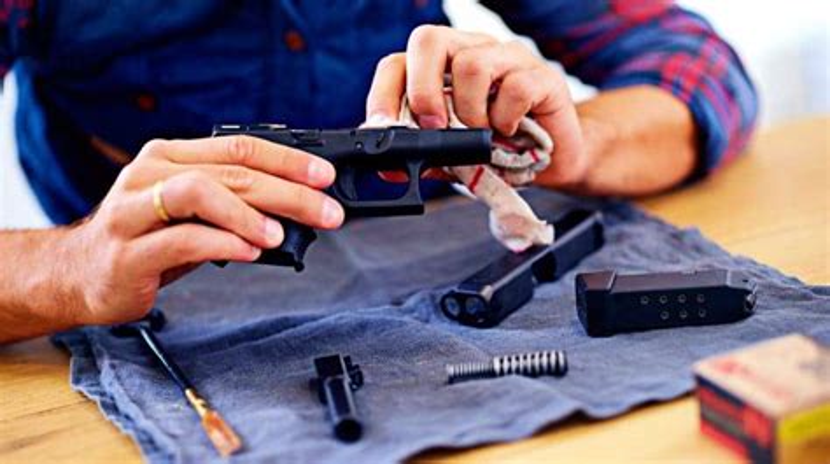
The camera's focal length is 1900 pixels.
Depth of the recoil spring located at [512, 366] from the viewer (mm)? 1112 millimetres
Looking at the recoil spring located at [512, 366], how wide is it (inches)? 0.4 inches
